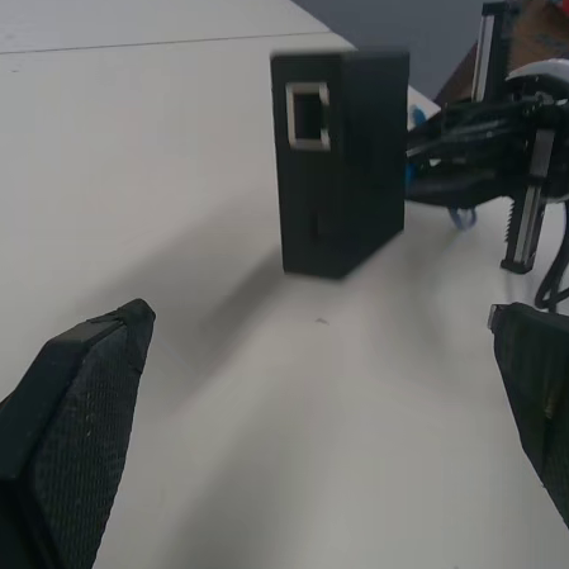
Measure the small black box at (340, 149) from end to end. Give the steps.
Real size ≈ 5.7 cm
Opposite edges: (340, 52), (340, 278)
Size in pixels = 278 − 52 = 226 px
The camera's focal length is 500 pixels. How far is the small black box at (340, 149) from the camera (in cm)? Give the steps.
Distance = focal length × real size / size in pixels = 500 × 5.7 / 226 = 12.6 cm
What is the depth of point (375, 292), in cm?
25.4
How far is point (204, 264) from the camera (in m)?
0.212
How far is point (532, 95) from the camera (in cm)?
19.6
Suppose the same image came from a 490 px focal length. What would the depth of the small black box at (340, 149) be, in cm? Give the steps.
Distance = focal length × real size / size in pixels = 490 × 5.7 / 226 = 12.4 cm
